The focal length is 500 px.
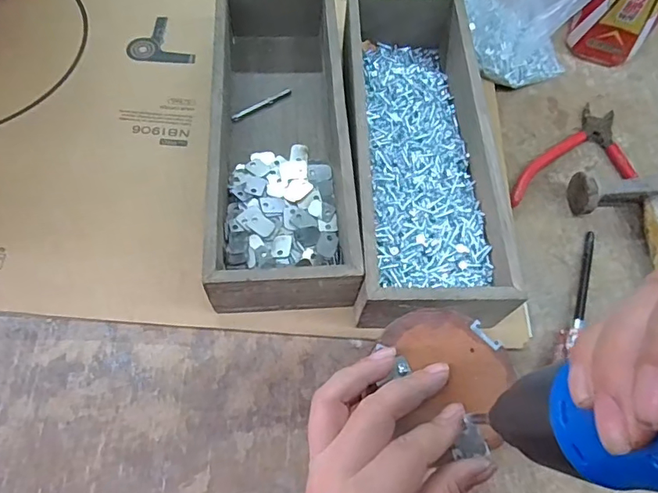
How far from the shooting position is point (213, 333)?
1.192ft

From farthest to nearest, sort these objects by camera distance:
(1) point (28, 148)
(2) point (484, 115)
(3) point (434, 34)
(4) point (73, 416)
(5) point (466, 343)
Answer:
(3) point (434, 34) > (1) point (28, 148) > (2) point (484, 115) > (4) point (73, 416) > (5) point (466, 343)

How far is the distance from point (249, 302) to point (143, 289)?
9.0cm

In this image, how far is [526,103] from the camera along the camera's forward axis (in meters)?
0.476

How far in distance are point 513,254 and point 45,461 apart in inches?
13.00

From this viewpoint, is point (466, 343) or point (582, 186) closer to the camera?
point (466, 343)

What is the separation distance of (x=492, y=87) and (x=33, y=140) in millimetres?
411

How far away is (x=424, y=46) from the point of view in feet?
1.549

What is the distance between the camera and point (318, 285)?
12.58 inches

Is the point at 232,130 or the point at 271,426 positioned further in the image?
the point at 232,130

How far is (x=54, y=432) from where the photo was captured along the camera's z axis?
32.5 cm

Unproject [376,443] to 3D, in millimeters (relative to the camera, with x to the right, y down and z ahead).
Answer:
(21, 90, 229)

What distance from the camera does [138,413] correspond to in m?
0.335

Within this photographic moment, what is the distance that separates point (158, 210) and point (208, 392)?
0.486 ft

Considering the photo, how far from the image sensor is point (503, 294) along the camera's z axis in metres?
0.308

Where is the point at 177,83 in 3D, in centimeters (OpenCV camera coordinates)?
(-13.9, -15.0, 44.7)

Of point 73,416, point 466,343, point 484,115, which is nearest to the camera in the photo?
point 466,343

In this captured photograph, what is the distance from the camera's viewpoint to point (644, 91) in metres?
0.493

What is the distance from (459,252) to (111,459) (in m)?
0.270

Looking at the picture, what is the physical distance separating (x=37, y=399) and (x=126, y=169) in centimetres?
18.5

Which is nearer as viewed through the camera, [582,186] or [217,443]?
[217,443]

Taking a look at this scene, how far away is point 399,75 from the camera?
1.415 feet

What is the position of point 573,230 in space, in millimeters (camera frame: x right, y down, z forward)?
(203, -13, 420)
